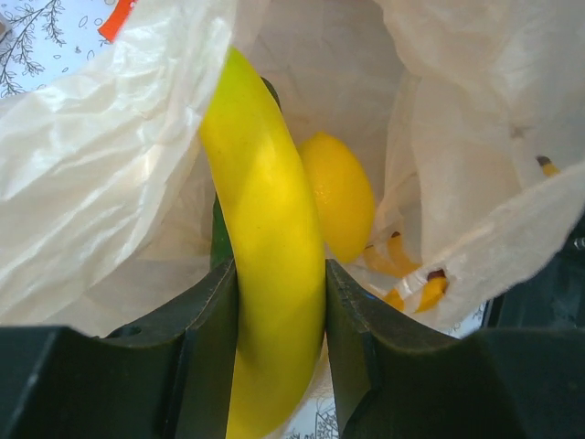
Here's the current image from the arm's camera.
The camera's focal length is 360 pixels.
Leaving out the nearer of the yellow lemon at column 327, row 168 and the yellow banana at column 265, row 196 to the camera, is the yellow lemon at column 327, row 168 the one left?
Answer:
yes
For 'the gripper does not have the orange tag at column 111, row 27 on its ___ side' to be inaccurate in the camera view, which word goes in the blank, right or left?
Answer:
left
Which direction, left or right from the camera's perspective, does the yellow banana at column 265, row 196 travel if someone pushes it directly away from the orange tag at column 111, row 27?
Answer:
right
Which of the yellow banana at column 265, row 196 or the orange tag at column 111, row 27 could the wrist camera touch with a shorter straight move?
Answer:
the yellow banana
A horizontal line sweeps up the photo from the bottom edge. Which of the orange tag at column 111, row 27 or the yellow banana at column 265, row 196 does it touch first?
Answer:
the yellow banana
